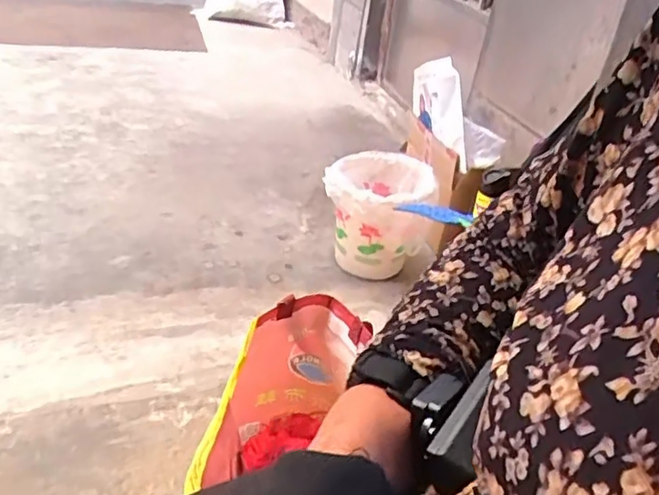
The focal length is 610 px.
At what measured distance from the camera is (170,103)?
6.635ft

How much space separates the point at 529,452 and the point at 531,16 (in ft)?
4.665

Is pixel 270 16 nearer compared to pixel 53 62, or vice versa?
pixel 53 62

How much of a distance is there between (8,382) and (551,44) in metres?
1.287

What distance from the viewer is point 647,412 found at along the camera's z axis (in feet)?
0.586

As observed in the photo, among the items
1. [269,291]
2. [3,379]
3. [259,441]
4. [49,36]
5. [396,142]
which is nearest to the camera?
[259,441]

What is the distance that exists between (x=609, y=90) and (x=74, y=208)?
57.61 inches

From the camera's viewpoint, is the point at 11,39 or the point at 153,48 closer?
the point at 11,39

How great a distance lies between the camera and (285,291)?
1.328 meters

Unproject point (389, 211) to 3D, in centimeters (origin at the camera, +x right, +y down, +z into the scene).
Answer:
(12.1, -7.3, 123.7)

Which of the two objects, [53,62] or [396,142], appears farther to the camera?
[53,62]

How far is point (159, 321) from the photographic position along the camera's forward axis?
1.216 m

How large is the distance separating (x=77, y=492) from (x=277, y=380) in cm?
32.1

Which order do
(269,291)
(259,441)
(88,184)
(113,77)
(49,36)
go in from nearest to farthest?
(259,441)
(269,291)
(88,184)
(113,77)
(49,36)

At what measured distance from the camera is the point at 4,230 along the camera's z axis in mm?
1410

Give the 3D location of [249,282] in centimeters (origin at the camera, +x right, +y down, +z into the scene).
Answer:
(-17.5, 7.7, 134.2)

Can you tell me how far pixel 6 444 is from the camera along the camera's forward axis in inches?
36.77

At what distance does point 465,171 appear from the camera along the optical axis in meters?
1.367

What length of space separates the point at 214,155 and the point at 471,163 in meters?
0.800

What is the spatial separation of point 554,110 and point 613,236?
4.006ft

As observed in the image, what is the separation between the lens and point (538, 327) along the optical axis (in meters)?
0.236

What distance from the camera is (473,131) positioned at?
135.5cm

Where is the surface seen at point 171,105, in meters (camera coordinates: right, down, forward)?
(-0.520, -0.466, 2.013)
